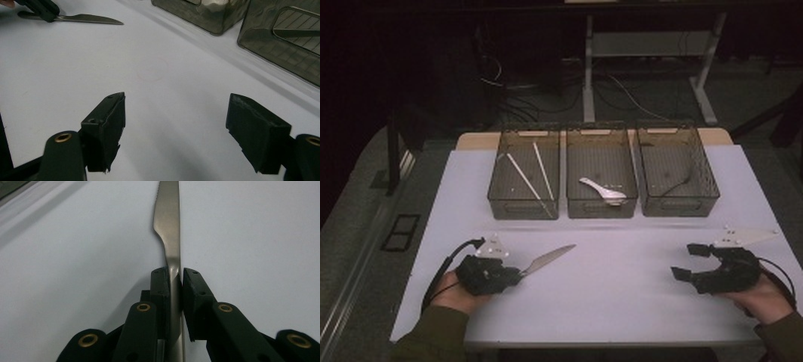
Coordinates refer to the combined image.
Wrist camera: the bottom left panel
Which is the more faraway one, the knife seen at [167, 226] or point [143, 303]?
The knife seen at [167, 226] is the farther one.
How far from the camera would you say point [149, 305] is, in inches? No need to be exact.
Looks like 3 inches.
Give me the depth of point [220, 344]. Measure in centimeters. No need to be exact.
Point [220, 344] sits about 6 centimeters away.
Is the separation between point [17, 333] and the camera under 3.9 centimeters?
No.
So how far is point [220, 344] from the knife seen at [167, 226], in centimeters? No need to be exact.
Best guess: 8 centimeters.
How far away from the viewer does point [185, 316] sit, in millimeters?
87 millimeters from the camera.
